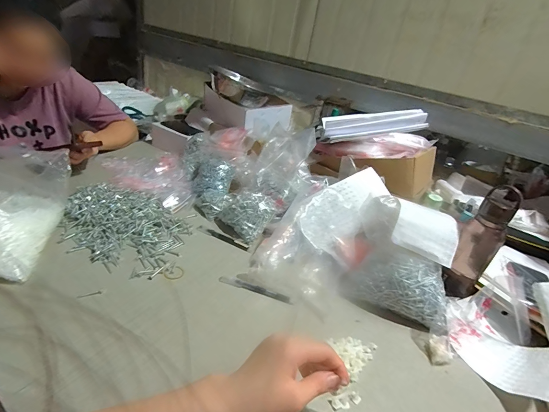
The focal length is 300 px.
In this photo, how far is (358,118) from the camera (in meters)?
0.778

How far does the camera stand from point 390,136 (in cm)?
76.3

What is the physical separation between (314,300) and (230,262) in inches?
6.83

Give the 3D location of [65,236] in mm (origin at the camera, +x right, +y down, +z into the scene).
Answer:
(-386, 57, 548)

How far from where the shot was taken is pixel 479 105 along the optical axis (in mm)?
790

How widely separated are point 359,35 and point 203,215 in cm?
72.2

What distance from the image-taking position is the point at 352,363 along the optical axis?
1.431 feet

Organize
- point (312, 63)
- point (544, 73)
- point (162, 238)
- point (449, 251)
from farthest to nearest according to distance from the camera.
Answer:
1. point (312, 63)
2. point (544, 73)
3. point (162, 238)
4. point (449, 251)

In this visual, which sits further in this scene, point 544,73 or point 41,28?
point 544,73

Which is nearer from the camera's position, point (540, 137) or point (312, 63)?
point (540, 137)

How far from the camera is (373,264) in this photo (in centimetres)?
54.3

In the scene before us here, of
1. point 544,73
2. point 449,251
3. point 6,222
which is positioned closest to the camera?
point 6,222

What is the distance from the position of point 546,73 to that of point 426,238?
0.558 metres

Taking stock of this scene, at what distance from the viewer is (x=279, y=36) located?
3.350 ft

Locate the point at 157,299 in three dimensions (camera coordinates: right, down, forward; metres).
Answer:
(-0.187, 0.149, 0.473)

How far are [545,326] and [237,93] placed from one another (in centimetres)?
93.7

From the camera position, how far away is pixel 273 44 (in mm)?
1043

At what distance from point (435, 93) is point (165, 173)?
78.5cm

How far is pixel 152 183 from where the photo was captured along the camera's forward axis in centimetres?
75.9

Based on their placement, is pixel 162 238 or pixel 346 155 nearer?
pixel 162 238

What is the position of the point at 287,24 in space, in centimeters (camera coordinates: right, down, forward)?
(4.4, -60.7, 99.1)

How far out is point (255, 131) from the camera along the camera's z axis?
89.1 cm

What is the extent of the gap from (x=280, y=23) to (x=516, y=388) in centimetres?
110.5
